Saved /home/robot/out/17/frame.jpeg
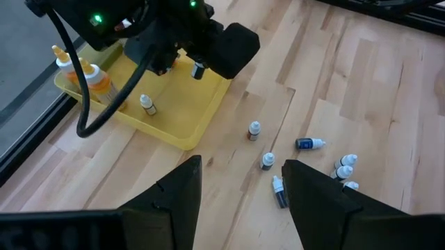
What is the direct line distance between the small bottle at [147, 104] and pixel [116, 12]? 7.9 inches
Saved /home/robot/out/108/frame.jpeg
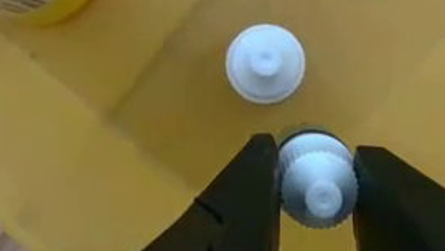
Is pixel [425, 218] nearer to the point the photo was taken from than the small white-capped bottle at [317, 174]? yep
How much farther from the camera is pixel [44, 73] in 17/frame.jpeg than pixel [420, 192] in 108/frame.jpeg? 56.7 inches
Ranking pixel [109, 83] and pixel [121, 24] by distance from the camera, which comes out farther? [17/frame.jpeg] pixel [109, 83]
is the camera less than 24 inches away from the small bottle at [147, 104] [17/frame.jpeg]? yep
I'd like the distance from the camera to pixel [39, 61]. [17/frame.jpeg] 61.4 inches
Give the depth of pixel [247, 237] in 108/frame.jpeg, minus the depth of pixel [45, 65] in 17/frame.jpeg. -58.4 inches
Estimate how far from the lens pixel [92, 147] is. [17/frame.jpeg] 14.9 inches
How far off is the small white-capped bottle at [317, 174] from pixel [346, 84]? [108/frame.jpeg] 2.5 inches
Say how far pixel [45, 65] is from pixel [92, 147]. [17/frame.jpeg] 63.9 inches
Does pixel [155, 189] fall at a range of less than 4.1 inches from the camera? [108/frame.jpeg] nope
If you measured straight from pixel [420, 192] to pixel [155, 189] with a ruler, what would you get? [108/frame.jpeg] 3.6 inches
